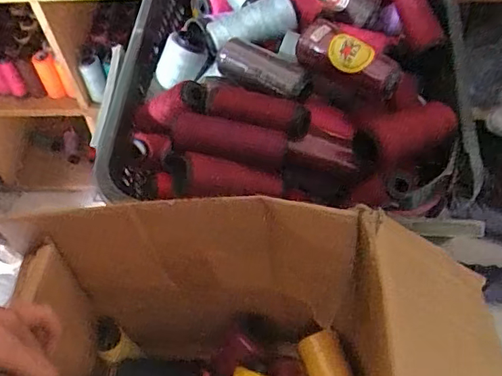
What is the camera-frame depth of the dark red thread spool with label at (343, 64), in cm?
51.8
